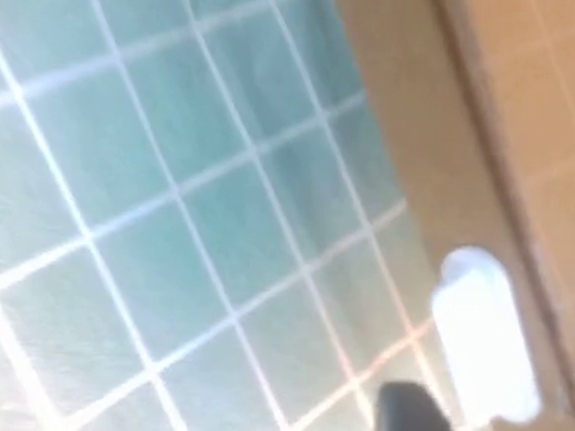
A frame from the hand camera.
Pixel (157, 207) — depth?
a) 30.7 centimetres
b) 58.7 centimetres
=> a
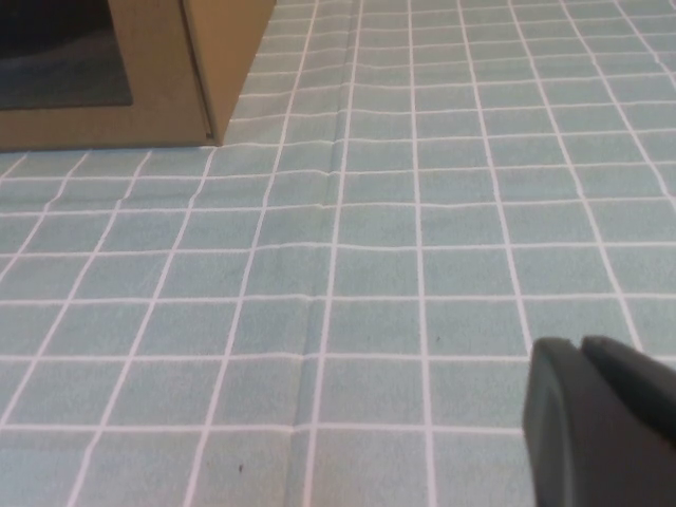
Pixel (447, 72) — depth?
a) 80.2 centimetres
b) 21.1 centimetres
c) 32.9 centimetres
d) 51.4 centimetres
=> d
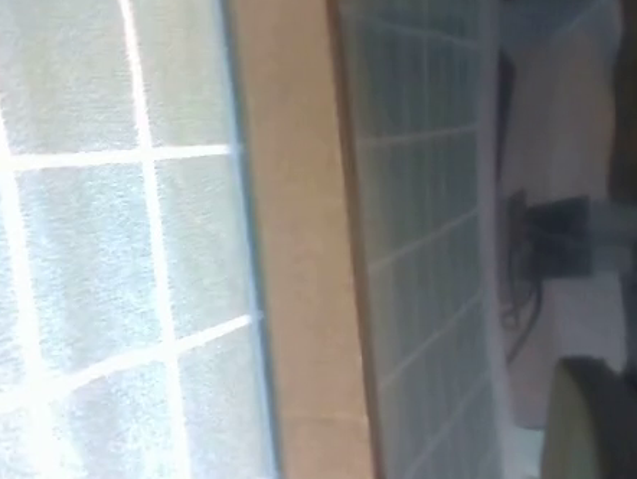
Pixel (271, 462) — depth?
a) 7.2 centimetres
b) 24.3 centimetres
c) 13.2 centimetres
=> b
